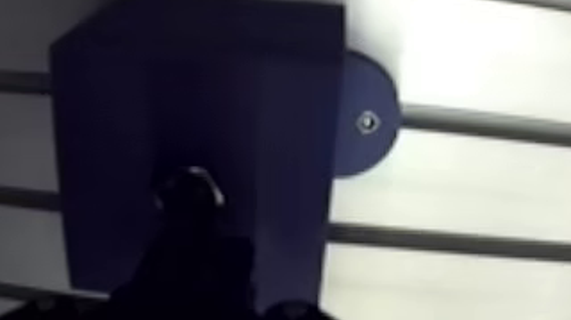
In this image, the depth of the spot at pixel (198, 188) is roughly 6.8in.
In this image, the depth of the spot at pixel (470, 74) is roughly 9.0in.
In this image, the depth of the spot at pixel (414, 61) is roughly 9.0in.
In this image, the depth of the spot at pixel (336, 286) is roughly 10.6in.
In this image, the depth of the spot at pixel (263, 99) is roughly 6.5in.
